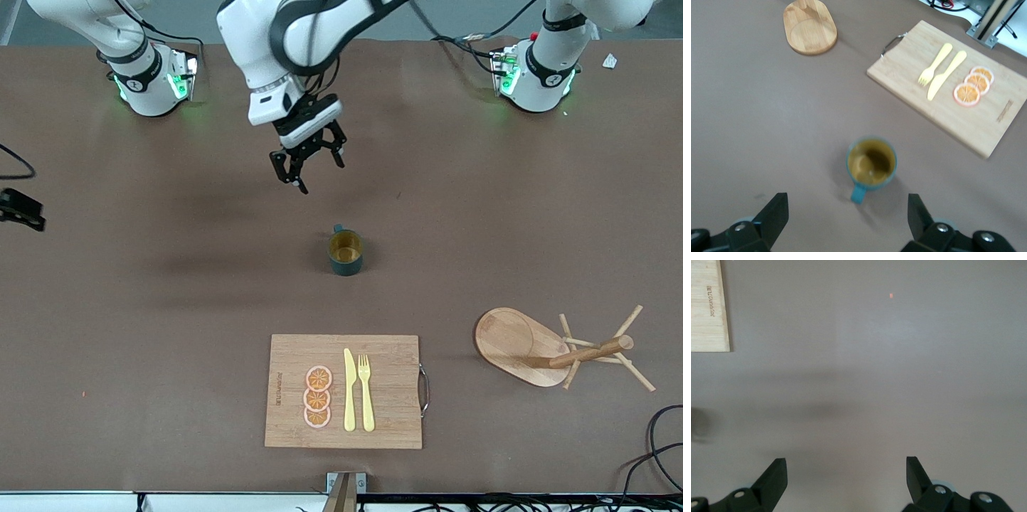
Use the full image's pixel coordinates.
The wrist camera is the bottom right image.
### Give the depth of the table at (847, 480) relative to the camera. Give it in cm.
58.1cm

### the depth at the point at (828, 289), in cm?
49.2cm

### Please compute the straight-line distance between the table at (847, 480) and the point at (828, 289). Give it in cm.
51.7cm

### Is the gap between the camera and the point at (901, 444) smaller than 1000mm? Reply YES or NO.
YES

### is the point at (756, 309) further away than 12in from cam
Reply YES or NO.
YES

